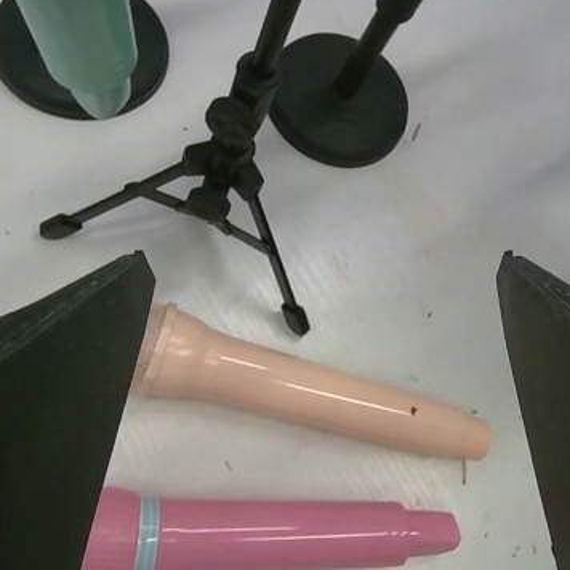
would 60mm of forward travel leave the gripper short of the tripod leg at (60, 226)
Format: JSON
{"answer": true}
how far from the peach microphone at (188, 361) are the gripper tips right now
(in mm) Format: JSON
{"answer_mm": 196}
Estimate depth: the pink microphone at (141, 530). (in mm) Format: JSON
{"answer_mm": 283}
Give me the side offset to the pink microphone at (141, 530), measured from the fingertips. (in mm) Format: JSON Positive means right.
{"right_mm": -89}
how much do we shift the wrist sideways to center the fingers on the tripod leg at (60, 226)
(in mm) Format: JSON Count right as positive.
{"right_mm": -156}
